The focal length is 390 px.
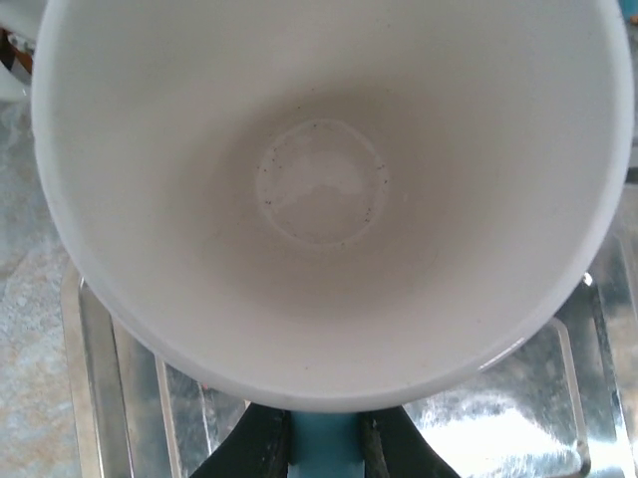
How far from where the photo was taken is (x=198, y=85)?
0.297 feet

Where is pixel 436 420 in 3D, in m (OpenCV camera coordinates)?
(0.063, 0.097, 0.208)

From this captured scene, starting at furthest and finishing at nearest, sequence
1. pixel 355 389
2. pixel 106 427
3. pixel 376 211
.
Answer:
pixel 106 427 → pixel 376 211 → pixel 355 389

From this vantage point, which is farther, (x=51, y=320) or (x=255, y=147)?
(x=51, y=320)

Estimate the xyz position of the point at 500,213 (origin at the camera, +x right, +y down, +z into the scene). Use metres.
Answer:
(0.036, -0.005, 0.077)

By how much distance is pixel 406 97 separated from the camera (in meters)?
0.107

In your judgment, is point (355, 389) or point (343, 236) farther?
point (343, 236)

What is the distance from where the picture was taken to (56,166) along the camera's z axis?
59mm

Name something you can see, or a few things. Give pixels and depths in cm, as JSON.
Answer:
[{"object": "metal tray", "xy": [120, 398], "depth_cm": 20.7}]

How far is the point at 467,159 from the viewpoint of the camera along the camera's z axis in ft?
0.301

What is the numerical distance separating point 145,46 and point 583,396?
254 mm

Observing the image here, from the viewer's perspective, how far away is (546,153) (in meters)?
0.071

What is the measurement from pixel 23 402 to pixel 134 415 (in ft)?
0.197

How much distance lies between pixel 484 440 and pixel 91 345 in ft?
0.710

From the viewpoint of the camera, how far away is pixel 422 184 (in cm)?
11.2

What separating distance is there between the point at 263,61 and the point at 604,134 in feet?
0.253

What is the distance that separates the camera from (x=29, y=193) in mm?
213

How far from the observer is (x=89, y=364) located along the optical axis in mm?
205
